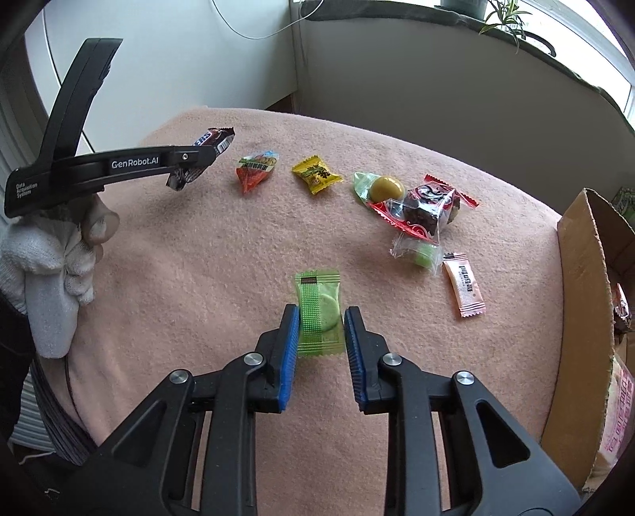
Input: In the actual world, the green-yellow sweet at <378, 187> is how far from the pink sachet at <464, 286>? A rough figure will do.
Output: Somewhere around 10 cm.
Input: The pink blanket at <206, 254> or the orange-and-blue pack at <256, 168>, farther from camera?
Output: The orange-and-blue pack is further away.
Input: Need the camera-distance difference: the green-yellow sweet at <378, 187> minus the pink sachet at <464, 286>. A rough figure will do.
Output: The gap is 4 cm.
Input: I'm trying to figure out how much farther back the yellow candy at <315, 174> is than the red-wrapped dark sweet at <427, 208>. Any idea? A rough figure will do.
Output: Close to 5 cm.
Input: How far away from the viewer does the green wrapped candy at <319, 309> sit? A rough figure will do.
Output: It's 12 cm away.
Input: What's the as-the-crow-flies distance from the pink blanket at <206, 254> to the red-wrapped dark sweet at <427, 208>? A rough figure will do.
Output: About 16 cm.
